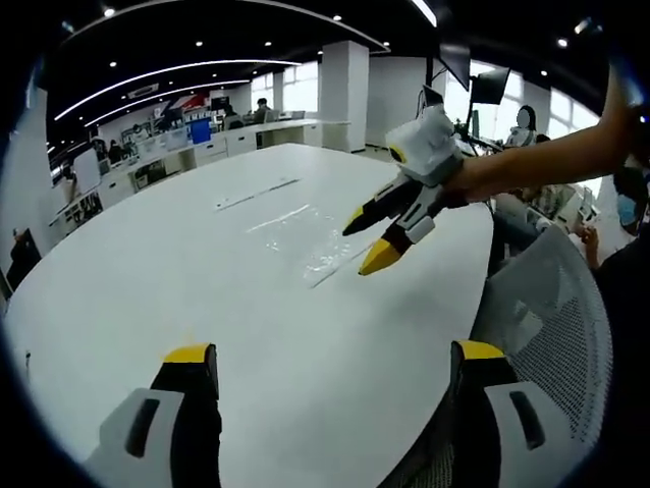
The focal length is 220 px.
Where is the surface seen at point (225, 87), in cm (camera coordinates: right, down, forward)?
(-347.4, -541.1, 538.8)

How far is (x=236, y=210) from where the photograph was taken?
0.500 metres

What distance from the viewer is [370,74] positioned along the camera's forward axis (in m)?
3.931

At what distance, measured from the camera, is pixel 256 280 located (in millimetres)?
310

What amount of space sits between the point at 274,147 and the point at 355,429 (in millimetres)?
1328

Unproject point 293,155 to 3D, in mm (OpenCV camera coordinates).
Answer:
(-152, -427, 974)

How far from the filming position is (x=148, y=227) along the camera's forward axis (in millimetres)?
442

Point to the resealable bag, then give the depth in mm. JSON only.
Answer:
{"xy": [305, 245], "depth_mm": 385}

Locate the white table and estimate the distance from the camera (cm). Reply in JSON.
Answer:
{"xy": [152, 265], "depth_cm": 32.6}

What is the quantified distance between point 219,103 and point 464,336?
18.833 feet

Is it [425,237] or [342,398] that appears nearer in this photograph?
[342,398]

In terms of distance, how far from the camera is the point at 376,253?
0.227 meters

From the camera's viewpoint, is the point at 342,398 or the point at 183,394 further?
the point at 342,398

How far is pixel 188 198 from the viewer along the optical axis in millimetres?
583

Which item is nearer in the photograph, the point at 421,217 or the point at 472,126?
the point at 421,217

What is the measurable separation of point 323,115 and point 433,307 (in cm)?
483.0

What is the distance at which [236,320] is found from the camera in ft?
0.822

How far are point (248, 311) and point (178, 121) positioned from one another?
6.249 metres

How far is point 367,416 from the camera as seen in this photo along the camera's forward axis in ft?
0.518
